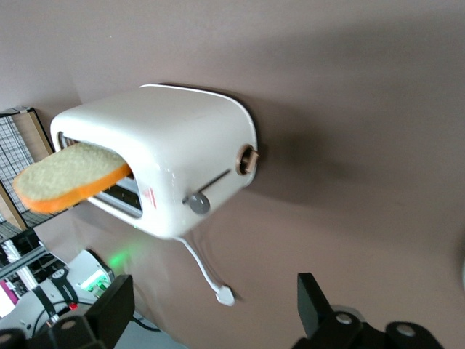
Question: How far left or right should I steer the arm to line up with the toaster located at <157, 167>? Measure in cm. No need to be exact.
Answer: left 6 centimetres

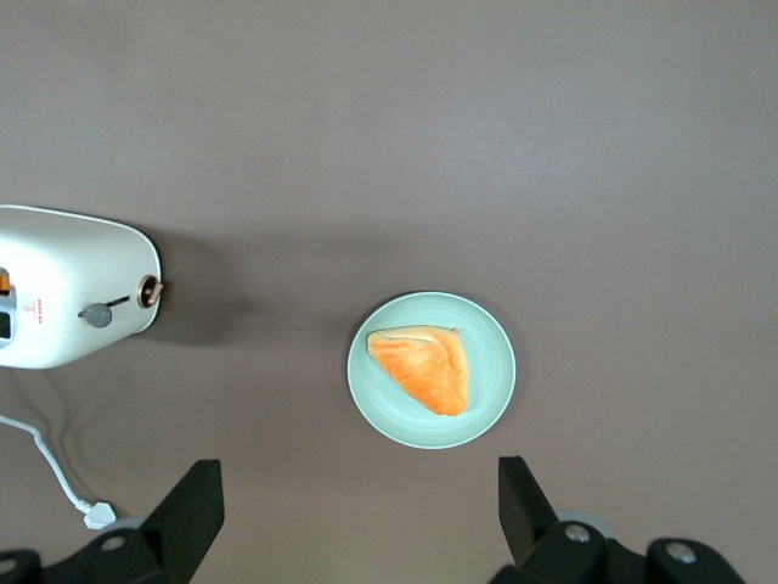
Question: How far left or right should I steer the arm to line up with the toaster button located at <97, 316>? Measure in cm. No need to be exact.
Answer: left 27 centimetres

